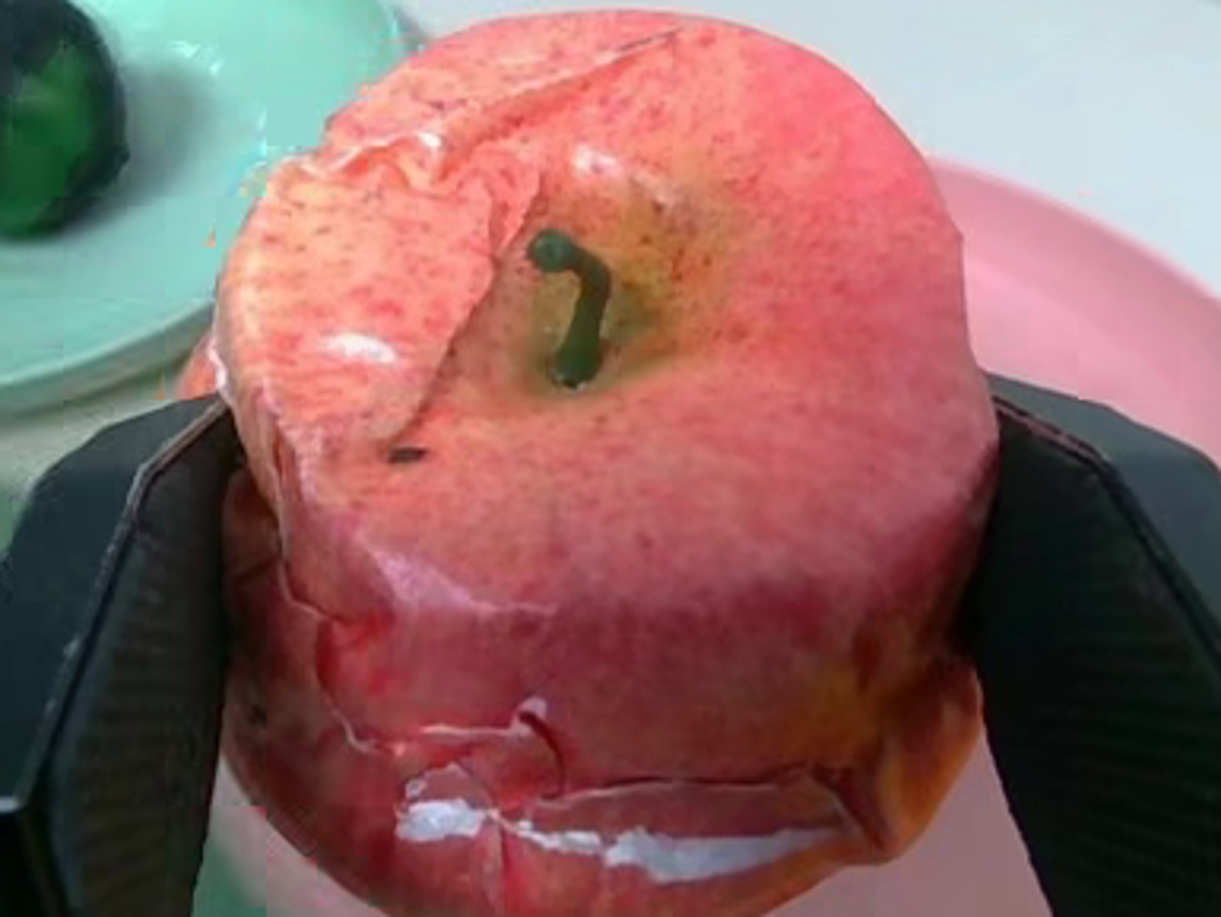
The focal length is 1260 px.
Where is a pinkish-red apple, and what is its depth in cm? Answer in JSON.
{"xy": [600, 674], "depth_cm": 7.2}
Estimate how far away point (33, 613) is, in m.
0.066
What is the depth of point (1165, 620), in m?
0.065
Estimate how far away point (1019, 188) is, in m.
0.251
